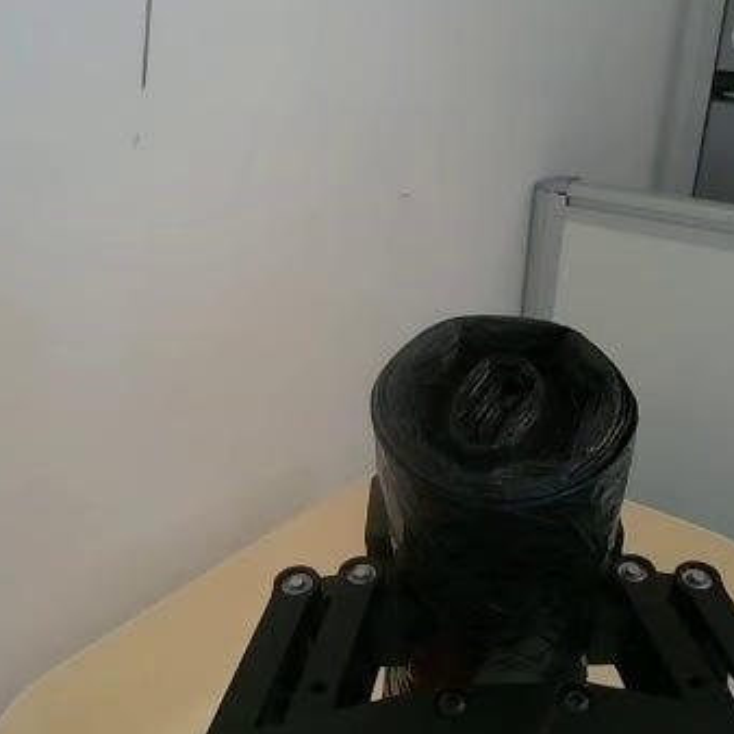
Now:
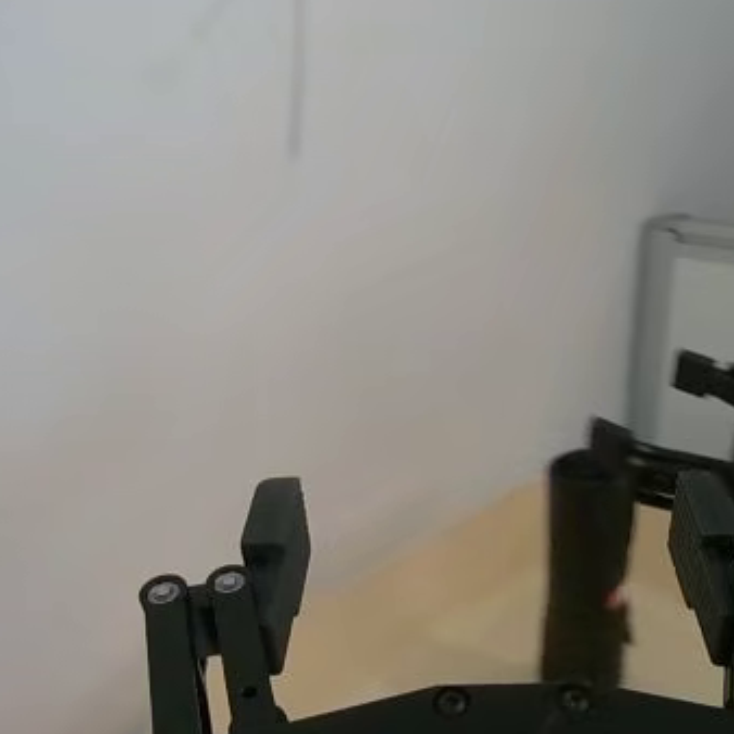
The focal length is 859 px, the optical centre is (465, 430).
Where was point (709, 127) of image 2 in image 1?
[600, 87]
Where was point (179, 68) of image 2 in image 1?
out of view
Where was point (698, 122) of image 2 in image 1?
[589, 82]
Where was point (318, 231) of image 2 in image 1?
[176, 177]
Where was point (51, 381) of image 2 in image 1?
out of view
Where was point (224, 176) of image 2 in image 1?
[63, 109]
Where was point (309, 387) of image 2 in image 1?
[168, 351]
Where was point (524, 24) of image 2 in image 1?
out of view
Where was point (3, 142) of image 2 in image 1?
out of view
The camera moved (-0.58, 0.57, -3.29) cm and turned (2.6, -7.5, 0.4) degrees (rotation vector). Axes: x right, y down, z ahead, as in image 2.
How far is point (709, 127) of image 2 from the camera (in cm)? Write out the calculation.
Match in image 1: (600, 87)
Lens distortion: small
Corrected for the turn = (600, 87) rotated by (-2.6, 7.5, -0.4) degrees = (713, 121)
Parallax in y = 121 - 127 = -6 px, too small to triangulate
Depth by eye ≈ 88.9 cm
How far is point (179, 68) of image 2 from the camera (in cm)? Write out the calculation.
Match in image 1: out of view, so can't triangulate
Depth by eye ≈ 41.0 cm
